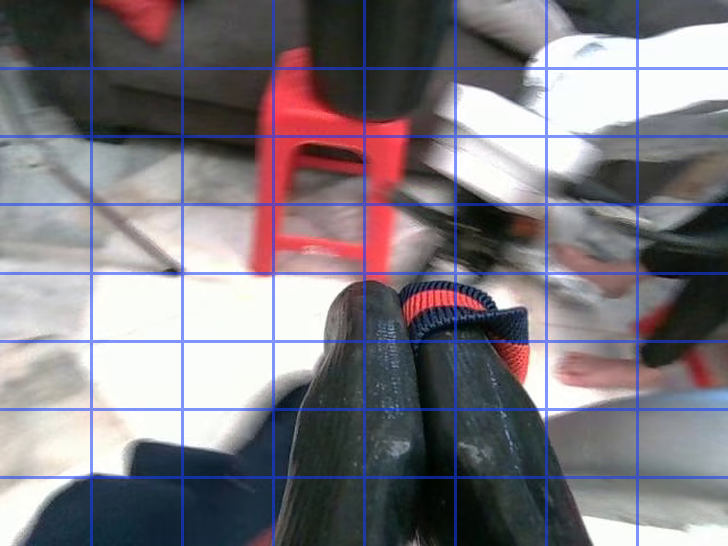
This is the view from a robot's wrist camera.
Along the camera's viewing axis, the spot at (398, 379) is 63 mm out.
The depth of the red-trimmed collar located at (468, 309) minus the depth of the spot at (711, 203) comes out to -729 mm.
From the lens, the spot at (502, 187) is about 204 mm away.
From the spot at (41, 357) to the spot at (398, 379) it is 1043 mm.
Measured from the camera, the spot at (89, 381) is 867 mm away.
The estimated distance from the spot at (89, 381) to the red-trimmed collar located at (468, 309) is 983 mm.
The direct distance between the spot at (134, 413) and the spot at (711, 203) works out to 1108 mm.
